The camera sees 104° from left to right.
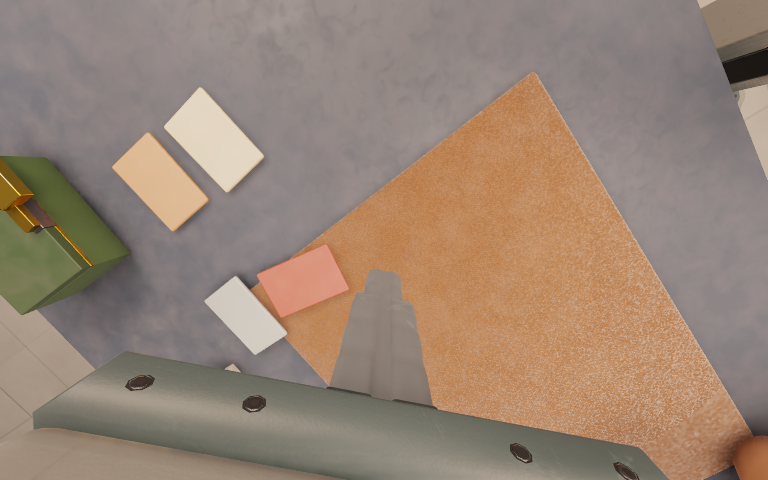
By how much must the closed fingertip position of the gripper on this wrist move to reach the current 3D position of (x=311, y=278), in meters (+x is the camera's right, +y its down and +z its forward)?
(-0.124, 0.035, 0.316)

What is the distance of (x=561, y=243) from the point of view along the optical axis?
19.88 inches

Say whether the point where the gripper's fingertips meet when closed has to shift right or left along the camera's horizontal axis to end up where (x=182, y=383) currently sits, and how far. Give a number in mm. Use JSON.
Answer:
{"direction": "left", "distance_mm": 42}

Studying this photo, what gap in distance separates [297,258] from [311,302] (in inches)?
3.28

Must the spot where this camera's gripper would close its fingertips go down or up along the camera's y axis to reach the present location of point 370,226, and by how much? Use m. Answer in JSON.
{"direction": "up", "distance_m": 0.055}

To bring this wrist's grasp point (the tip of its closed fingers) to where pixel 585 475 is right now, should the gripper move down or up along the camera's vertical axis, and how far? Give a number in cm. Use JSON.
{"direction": "down", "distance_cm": 1.7}

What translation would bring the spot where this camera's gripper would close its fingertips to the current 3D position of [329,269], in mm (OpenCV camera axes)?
(-92, 19, 312)

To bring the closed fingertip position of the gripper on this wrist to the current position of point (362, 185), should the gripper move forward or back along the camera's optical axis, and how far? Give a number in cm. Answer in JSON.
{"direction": "forward", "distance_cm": 29.7}

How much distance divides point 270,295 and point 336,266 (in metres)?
0.13

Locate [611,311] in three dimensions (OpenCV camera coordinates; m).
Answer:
(0.401, 0.126, 0.530)

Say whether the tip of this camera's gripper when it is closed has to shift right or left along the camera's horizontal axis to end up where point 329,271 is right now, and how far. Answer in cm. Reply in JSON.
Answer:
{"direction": "left", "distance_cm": 9.2}

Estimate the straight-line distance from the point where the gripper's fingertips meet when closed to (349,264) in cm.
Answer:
32.3

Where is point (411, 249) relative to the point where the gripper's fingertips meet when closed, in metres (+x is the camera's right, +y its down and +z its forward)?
(0.048, -0.016, 0.308)

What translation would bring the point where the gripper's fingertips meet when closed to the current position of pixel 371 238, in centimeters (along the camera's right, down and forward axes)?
(-2.0, -3.5, 30.5)

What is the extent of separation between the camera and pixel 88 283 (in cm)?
53.9

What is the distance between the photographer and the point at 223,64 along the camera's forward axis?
466 millimetres

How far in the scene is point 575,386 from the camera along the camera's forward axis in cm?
56.7

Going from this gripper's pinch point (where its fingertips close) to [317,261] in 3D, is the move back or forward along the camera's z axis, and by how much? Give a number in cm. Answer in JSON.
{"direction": "forward", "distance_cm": 30.9}

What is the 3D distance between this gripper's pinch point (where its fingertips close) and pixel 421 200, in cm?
31.1

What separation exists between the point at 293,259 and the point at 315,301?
84 mm
